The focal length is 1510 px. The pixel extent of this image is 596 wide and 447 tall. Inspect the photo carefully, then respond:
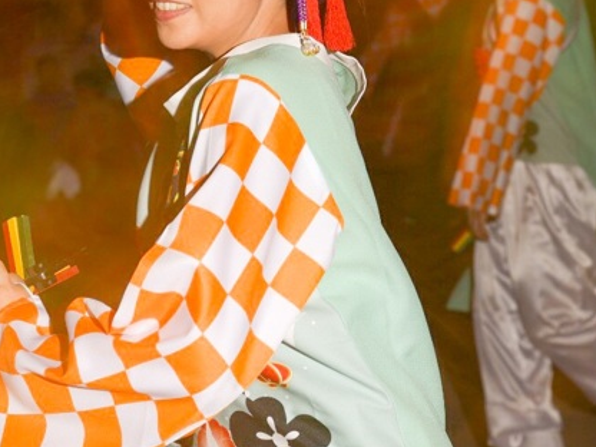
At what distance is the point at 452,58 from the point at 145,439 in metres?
6.65

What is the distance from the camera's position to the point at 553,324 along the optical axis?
205 inches

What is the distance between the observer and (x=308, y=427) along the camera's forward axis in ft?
6.91

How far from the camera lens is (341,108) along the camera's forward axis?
219 centimetres

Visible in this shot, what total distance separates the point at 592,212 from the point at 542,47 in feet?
2.30

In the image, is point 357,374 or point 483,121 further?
point 483,121

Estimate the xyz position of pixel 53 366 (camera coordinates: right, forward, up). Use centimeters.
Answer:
(-32, 200, -19)

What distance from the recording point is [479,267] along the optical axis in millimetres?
5303

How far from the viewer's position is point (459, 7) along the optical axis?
27.7 ft

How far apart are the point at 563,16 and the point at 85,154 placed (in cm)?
460

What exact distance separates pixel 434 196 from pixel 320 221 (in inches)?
273

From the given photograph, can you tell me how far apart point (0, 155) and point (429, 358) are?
6733 millimetres

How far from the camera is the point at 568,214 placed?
5276 millimetres

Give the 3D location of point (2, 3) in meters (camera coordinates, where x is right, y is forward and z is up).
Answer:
(-1.89, 9.61, 1.41)

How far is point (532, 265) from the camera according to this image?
5.22 m

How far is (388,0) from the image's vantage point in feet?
28.6

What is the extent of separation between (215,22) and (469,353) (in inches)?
182

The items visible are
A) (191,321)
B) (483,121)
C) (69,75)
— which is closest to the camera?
(191,321)

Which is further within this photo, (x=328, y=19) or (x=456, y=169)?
(x=456, y=169)

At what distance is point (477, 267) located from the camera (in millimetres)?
5311

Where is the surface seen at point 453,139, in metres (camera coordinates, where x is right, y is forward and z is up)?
(0.57, 5.54, 0.31)

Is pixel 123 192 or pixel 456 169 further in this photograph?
pixel 123 192

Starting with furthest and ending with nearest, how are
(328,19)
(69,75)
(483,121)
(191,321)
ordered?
(69,75) → (483,121) → (328,19) → (191,321)
